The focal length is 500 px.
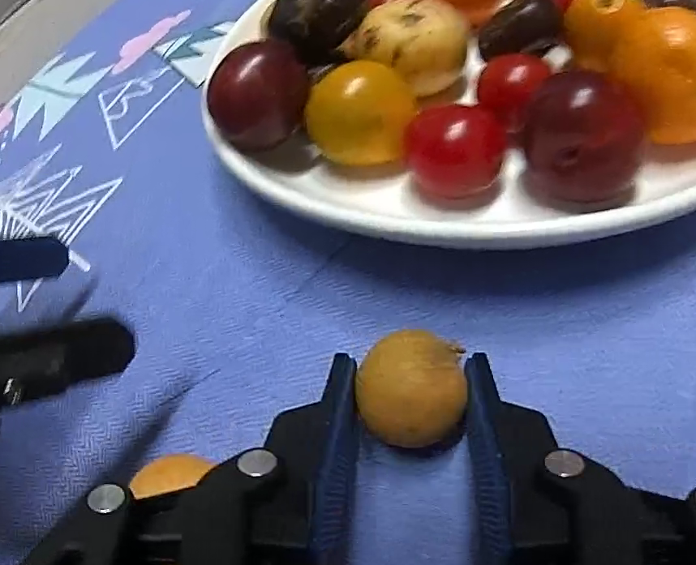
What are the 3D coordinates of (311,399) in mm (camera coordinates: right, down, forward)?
(-11, 35, 145)

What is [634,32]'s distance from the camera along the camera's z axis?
124 millimetres

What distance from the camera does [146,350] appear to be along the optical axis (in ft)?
0.571

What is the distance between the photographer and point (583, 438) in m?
0.114

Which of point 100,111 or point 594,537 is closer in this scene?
point 594,537

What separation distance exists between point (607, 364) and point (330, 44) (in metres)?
0.148

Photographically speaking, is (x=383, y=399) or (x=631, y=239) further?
(x=631, y=239)

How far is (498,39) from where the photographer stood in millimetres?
159

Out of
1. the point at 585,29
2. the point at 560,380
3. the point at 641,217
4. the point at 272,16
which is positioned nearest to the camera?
the point at 641,217

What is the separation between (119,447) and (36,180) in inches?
8.58

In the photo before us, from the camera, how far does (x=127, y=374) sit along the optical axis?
0.171m

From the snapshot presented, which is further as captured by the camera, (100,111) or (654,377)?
(100,111)

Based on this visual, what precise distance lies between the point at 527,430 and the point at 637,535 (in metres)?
0.034

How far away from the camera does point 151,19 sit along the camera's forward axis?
389 mm

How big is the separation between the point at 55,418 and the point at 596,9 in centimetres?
25.9

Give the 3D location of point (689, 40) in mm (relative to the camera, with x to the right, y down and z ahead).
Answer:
(102, -72, 111)

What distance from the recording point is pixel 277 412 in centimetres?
14.6

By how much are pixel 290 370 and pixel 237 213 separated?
0.254 feet

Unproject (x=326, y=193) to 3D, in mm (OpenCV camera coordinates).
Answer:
(-8, -31, 173)

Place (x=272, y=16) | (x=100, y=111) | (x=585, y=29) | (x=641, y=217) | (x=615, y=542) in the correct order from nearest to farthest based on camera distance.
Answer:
(x=615, y=542)
(x=641, y=217)
(x=585, y=29)
(x=272, y=16)
(x=100, y=111)

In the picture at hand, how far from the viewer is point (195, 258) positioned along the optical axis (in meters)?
0.193

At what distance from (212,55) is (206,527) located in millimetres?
302

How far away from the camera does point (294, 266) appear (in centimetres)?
17.5
